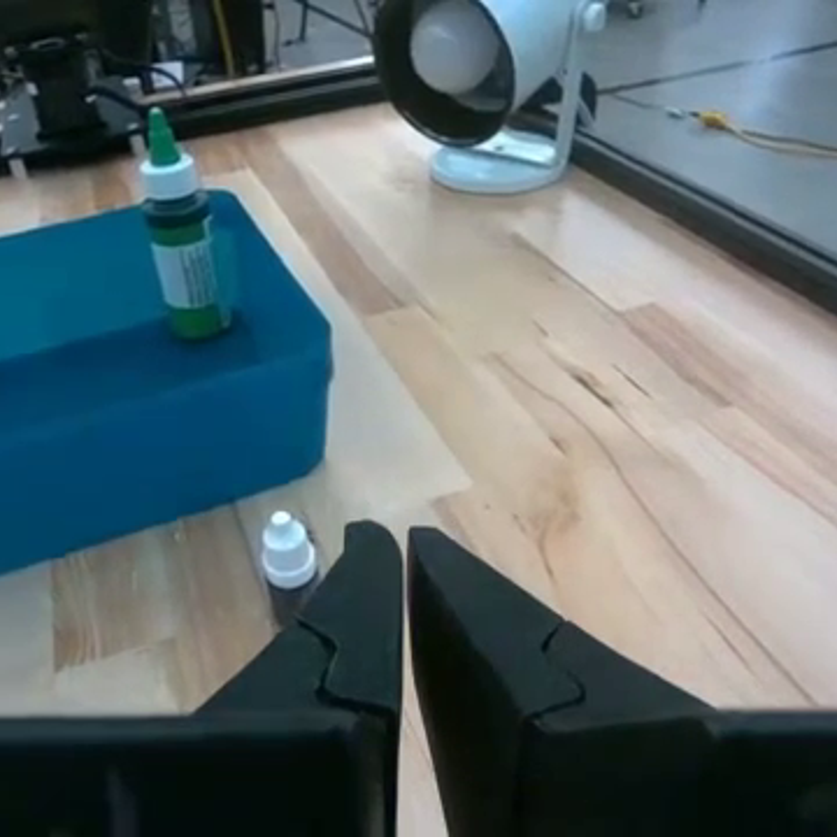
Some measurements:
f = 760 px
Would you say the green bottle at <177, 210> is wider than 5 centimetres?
No.
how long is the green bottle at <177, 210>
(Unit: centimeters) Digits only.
11.9
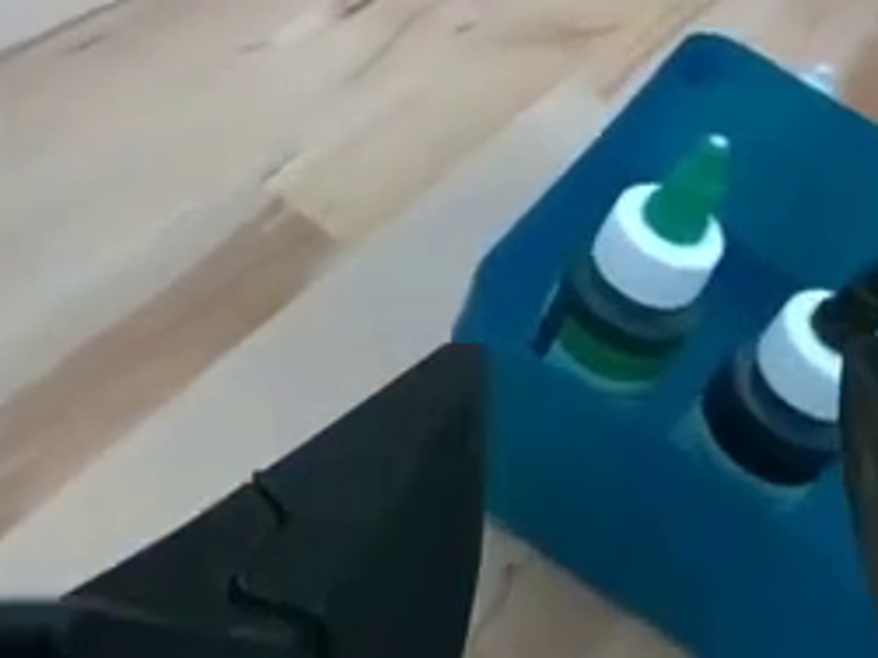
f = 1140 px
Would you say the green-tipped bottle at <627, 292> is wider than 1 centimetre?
Yes.
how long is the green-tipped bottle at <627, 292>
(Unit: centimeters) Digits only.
6.5
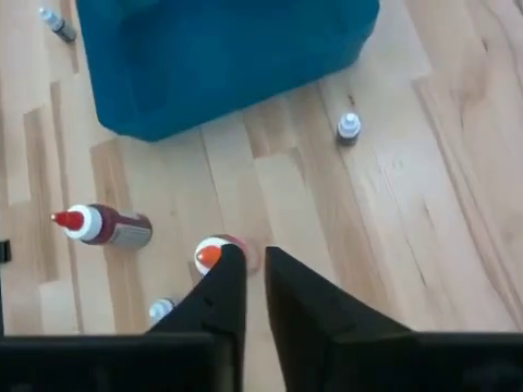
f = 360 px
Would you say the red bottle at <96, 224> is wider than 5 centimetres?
No.
